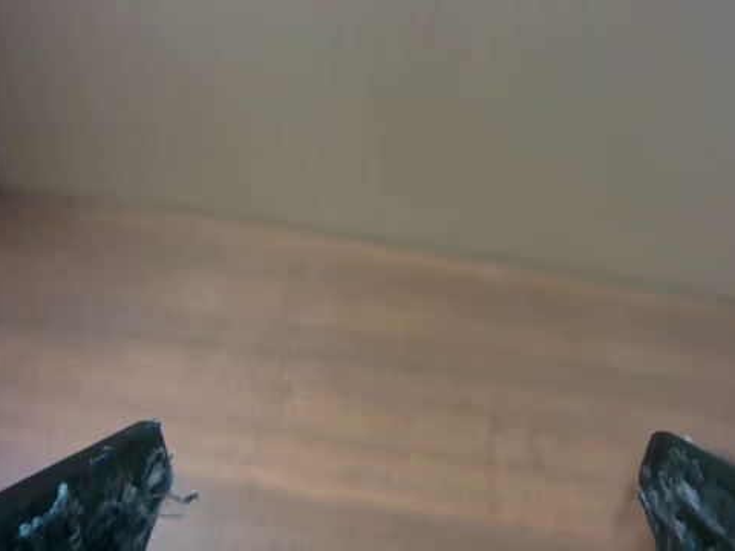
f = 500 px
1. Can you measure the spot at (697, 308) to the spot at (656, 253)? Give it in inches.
Roughly 3.4 in.
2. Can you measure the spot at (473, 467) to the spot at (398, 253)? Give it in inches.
Roughly 13.2 in.
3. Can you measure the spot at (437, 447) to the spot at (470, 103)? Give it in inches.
Roughly 15.2 in.
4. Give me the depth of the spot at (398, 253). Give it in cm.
Roughly 64.0 cm.
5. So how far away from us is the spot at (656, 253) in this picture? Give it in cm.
Roughly 61.4 cm.
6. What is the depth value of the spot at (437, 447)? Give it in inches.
Roughly 14.4 in.
